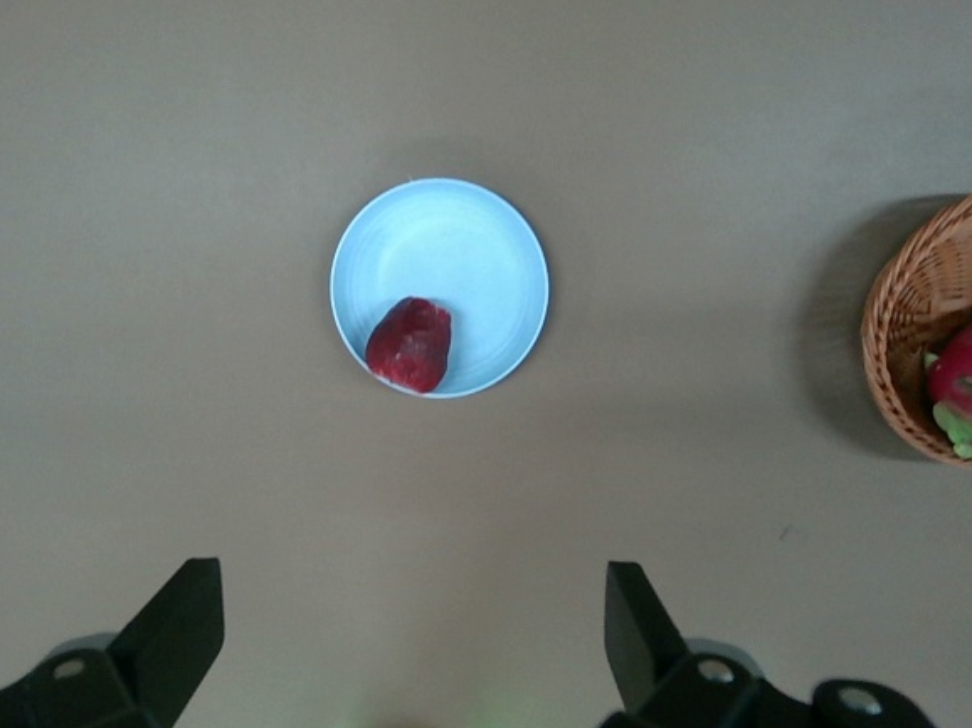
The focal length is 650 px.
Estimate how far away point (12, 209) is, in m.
0.623
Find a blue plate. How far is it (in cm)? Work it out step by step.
Location: (475, 246)
Edges: (342, 237), (538, 333)
Size in pixels = sqrt((538 - 342)^2 + (333 - 237)^2) = 218 px
Actual size ≈ 20.0 cm
Distance from the camera = focal length * actual size / size in pixels = 650 * 20.0 / 218 = 59.6 cm
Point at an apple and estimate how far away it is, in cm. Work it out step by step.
Location: (411, 345)
Edges: (395, 386), (428, 300)
Size in pixels = sqrt((428 - 395)^2 + (386 - 300)^2) = 92 px
Actual size ≈ 8.3 cm
Distance from the camera = focal length * actual size / size in pixels = 650 * 8.3 / 92 = 58.6 cm
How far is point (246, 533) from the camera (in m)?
0.673
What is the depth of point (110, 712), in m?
0.092
